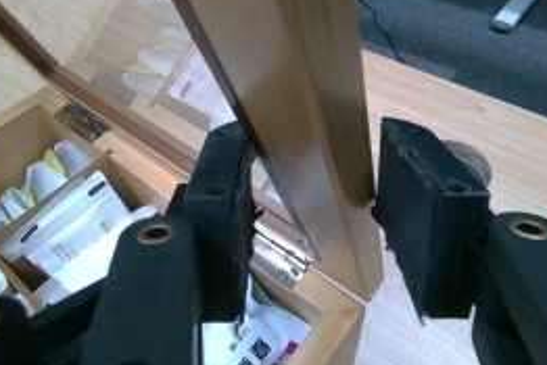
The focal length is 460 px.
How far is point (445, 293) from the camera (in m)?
0.08
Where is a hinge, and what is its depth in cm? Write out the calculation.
Location: (280, 261)
Opposite edges: (264, 273), (285, 242)
Apparent span = sqrt((285 - 264)^2 + (273 - 242)^2) = 37 px
Real span ≈ 1.5 cm
Distance = focal length * real span / apparent span = 460 * 1.5 / 37 = 18.6 cm
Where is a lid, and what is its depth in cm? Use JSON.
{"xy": [209, 44], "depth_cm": 9.0}
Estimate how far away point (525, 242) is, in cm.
6.3
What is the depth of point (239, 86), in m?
0.10
